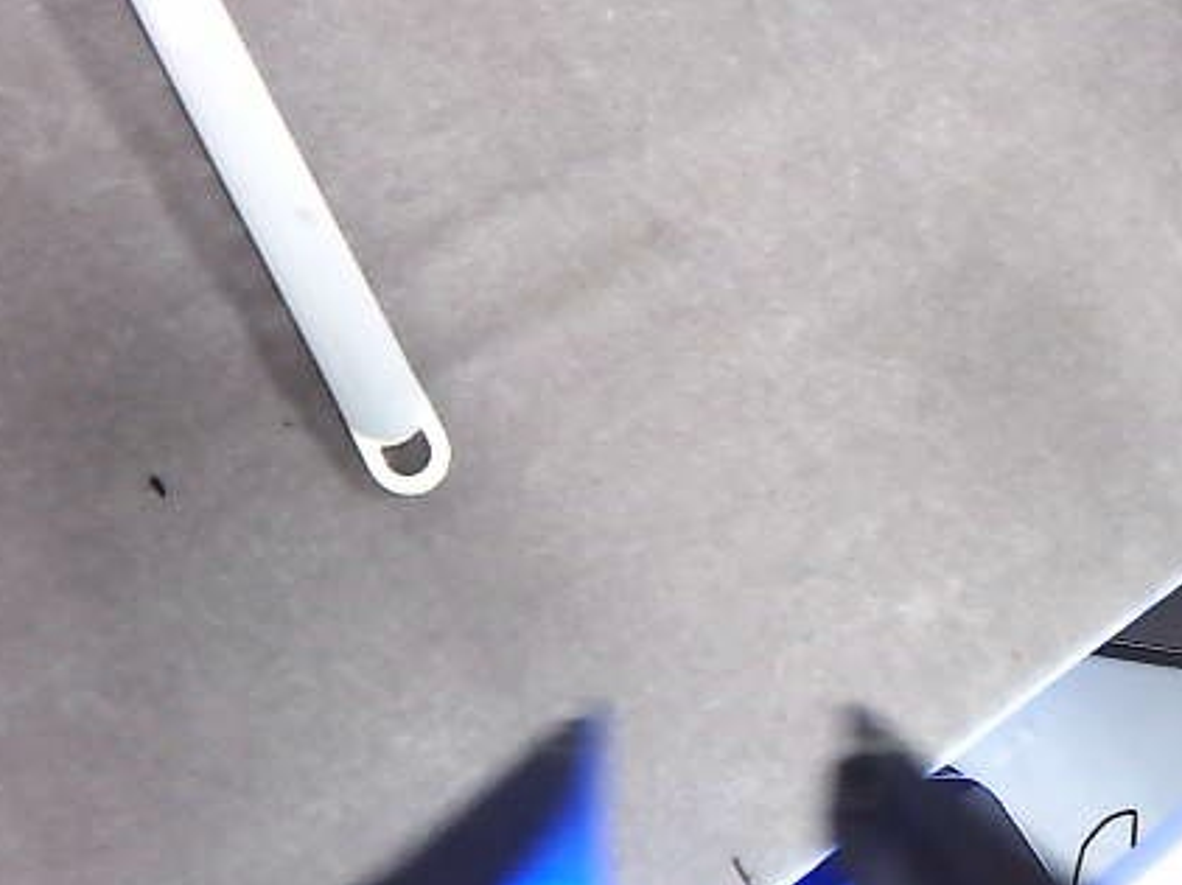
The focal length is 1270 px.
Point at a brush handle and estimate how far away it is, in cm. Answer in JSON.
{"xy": [250, 172], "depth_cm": 29.3}
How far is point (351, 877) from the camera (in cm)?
27.2
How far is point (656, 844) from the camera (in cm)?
29.1
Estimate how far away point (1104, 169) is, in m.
0.384
